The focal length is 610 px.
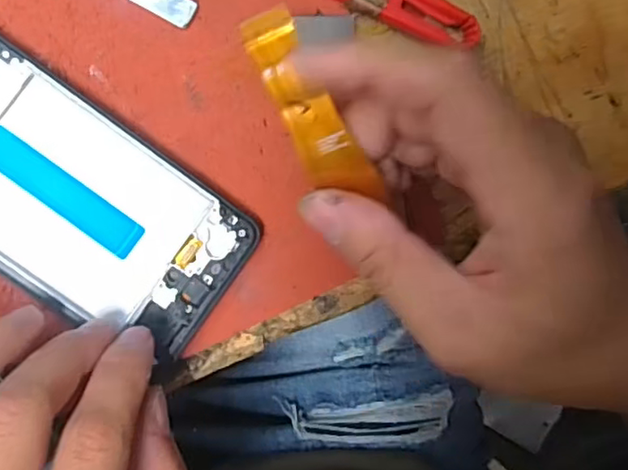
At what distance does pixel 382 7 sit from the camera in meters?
0.246

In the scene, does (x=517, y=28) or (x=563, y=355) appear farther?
(x=517, y=28)

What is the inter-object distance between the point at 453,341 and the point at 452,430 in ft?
0.816

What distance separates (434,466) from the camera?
1.358 feet

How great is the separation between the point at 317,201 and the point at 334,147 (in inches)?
0.73

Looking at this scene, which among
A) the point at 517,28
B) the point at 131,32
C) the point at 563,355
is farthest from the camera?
the point at 517,28

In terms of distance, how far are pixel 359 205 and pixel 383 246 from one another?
0.015 metres

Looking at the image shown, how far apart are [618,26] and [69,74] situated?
238mm

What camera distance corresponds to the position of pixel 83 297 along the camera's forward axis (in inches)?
9.21

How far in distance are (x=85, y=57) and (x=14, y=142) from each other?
43 millimetres

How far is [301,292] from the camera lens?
0.837 ft

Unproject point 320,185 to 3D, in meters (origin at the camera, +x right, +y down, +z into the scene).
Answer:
(0.001, -0.017, 0.206)

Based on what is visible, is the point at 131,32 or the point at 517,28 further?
the point at 517,28

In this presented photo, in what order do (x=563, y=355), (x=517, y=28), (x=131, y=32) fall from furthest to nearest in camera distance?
(x=517, y=28), (x=131, y=32), (x=563, y=355)

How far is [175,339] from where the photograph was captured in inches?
9.36

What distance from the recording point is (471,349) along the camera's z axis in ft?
0.643

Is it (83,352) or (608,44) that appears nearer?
(83,352)

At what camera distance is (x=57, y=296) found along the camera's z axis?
0.227 meters

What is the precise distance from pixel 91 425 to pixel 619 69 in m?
0.261

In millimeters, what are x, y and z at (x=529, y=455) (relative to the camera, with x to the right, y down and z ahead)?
(250, 259, 819)

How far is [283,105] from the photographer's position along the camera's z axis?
0.191 m

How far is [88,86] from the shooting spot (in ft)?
0.746

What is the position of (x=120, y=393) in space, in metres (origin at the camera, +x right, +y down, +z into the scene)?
(-0.062, 0.049, 0.193)
